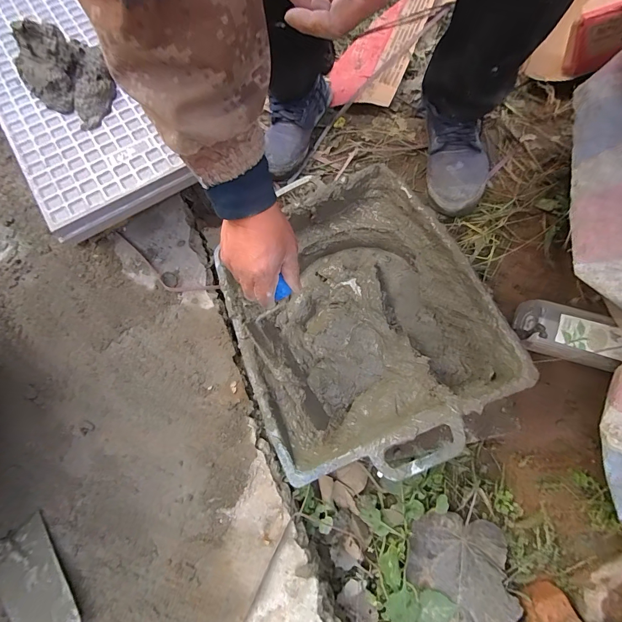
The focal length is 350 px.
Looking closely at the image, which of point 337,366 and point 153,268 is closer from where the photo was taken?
point 337,366

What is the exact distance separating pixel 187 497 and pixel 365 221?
20.14 inches

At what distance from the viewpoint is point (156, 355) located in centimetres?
56.2

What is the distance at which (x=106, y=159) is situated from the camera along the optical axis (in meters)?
0.519

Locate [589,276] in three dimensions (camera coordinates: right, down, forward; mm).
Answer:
(327, -40, 405)

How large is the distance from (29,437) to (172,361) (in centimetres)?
23.4

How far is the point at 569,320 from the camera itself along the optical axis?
1.580 feet

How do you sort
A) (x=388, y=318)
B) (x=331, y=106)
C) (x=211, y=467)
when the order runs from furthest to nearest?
1. (x=331, y=106)
2. (x=388, y=318)
3. (x=211, y=467)

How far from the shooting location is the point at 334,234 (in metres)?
0.618

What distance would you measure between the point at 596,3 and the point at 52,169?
0.922 meters

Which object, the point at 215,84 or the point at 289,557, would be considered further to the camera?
the point at 289,557

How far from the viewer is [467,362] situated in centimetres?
50.6

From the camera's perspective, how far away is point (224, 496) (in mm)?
482

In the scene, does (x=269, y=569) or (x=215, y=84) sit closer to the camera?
(x=215, y=84)

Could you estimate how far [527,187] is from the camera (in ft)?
1.958

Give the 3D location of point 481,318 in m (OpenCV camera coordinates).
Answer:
(0.221, 0.010, 0.449)

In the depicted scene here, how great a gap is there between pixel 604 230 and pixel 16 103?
2.861ft

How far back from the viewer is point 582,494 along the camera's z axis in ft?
1.608

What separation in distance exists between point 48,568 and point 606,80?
991mm

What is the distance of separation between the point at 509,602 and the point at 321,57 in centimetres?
88.3

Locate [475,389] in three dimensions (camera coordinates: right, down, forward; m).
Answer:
(0.197, 0.094, 0.415)

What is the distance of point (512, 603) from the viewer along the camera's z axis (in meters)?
0.450

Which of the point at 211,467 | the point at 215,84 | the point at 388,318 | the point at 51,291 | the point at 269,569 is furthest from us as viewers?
the point at 51,291
